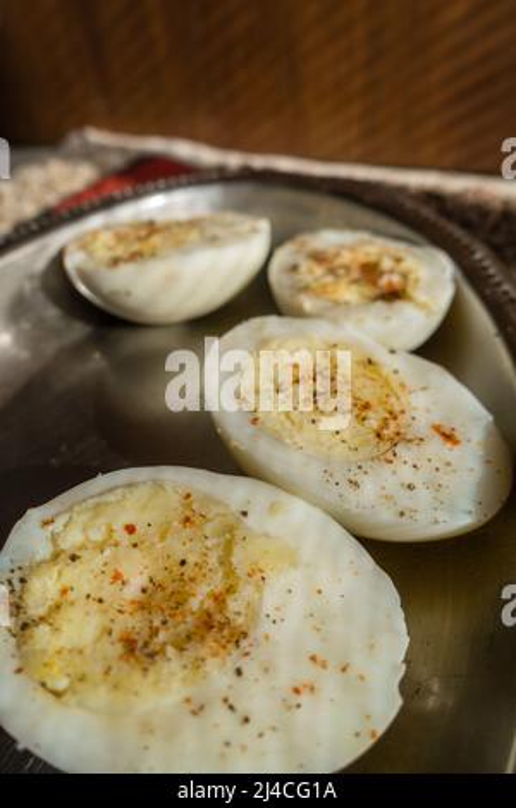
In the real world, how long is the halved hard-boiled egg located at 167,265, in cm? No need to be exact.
5
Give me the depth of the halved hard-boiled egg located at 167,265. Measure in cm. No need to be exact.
27
